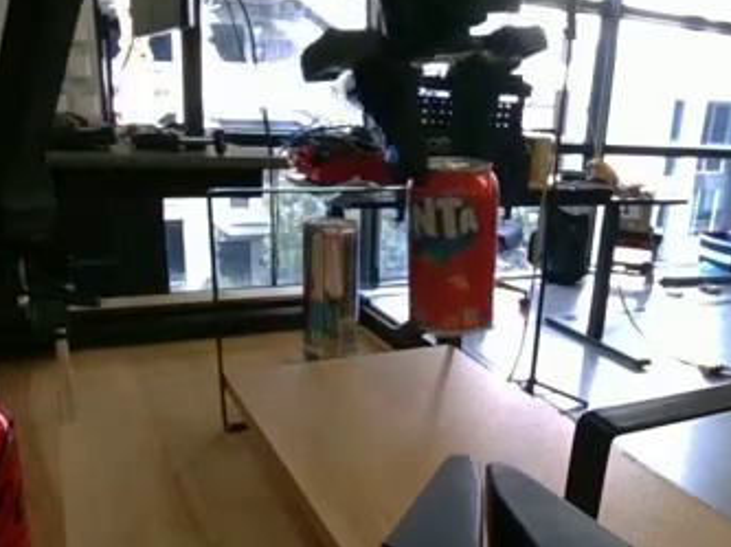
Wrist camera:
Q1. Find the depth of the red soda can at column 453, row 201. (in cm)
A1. About 49.9 centimeters from the camera.

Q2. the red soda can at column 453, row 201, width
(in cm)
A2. About 6.1 centimeters across.

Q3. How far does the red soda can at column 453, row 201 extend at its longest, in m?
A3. Probably 0.130 meters.

